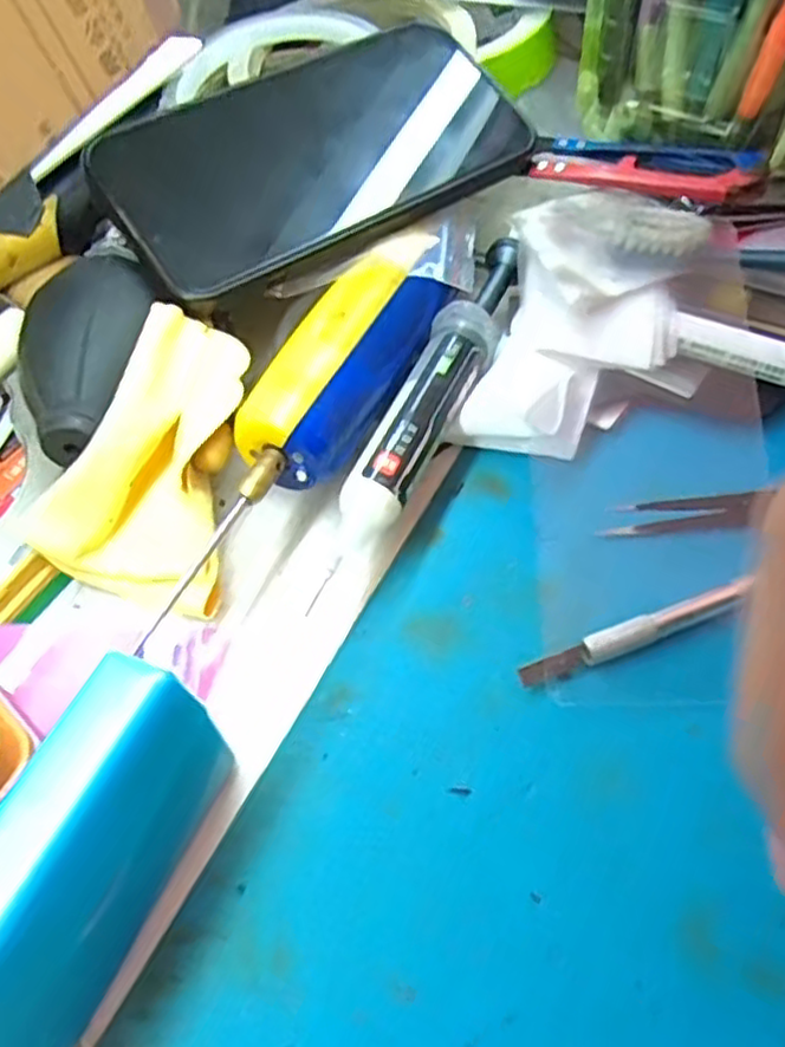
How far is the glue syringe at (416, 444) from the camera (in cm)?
24.8
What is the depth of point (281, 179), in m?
0.266
